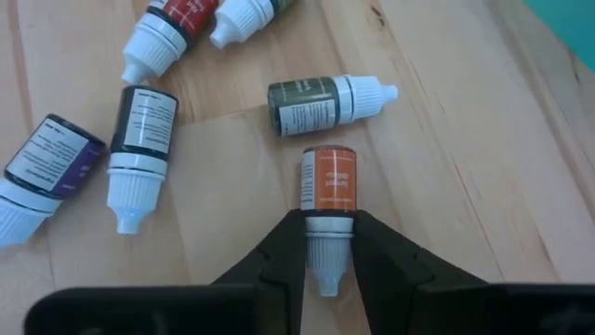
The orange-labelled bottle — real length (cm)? 4.9 cm
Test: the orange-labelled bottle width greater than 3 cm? no
